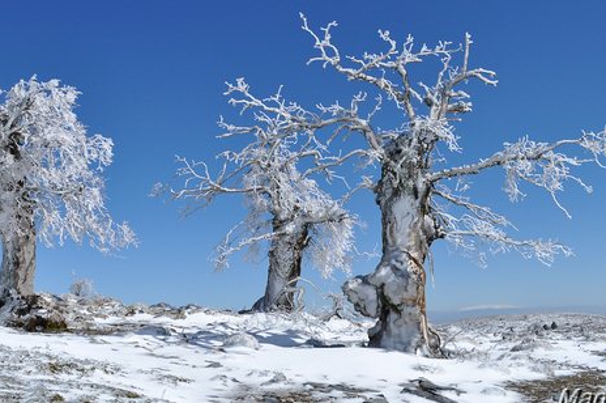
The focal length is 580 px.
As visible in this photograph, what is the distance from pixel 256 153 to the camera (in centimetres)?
1351

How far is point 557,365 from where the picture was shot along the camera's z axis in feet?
38.5

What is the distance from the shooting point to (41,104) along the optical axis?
16.2 m

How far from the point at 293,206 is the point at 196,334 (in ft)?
30.5

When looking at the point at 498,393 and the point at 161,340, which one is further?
the point at 161,340

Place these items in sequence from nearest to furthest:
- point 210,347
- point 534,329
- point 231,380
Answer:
1. point 231,380
2. point 210,347
3. point 534,329

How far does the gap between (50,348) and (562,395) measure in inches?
310

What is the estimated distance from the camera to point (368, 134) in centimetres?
1315

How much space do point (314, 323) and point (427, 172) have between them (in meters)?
4.25

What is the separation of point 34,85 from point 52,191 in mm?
3146

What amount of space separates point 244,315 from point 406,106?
9151mm

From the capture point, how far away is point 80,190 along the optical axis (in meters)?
16.7

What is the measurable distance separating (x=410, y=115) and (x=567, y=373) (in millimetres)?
5948

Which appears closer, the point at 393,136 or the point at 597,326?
the point at 393,136

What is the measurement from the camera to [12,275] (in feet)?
51.7

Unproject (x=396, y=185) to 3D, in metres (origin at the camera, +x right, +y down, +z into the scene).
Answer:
(2.00, -0.36, 12.54)

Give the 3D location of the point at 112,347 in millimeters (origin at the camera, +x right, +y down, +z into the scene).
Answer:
(-3522, 2694, 10634)

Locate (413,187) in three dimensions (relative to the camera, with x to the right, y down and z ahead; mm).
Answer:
(2360, -303, 12553)

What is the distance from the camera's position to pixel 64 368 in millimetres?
7343

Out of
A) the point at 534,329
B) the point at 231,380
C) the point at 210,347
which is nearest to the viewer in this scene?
the point at 231,380

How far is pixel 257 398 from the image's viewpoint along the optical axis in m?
7.29

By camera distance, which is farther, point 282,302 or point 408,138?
point 282,302

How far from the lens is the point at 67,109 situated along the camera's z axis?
1673 cm
